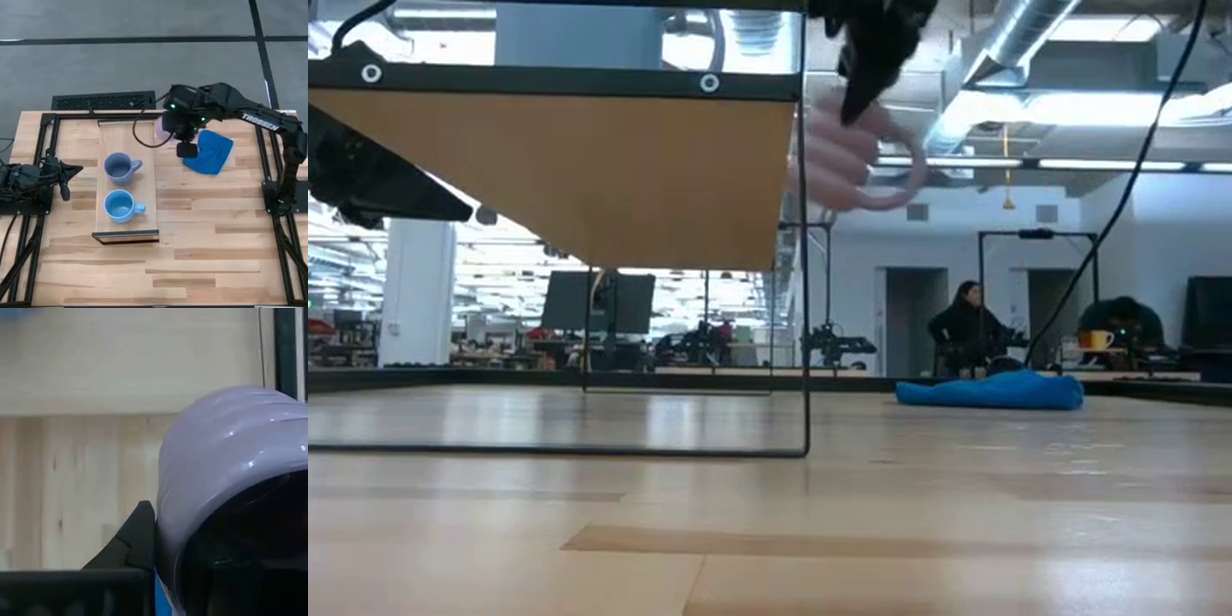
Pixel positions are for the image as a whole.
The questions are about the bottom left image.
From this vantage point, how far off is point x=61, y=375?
0.209 metres
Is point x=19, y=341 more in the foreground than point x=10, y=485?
Yes
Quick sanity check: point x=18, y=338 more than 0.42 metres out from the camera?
No
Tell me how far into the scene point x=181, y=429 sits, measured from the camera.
0.122 metres
